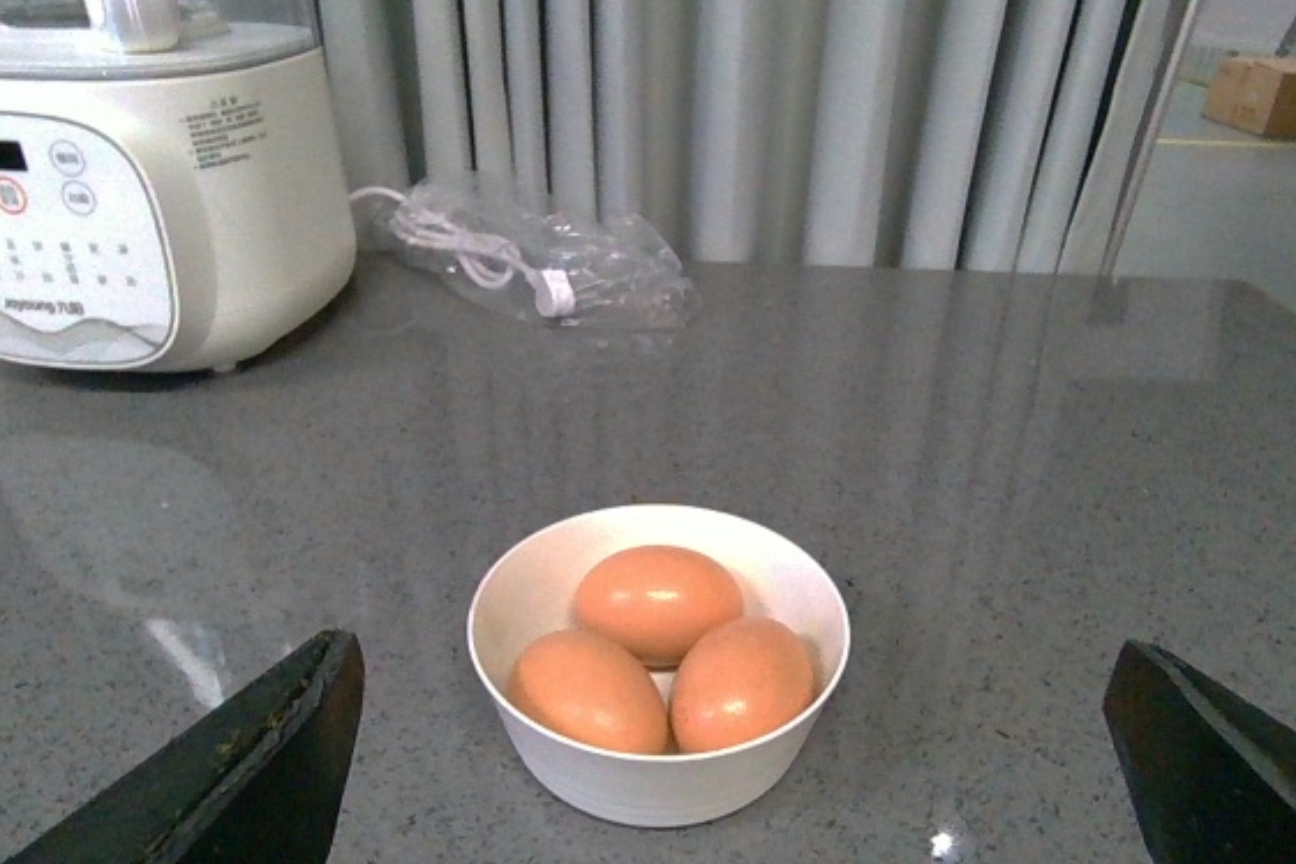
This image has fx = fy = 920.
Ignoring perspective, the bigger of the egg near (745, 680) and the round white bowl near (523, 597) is the round white bowl.
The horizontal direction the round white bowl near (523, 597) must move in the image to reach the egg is right.
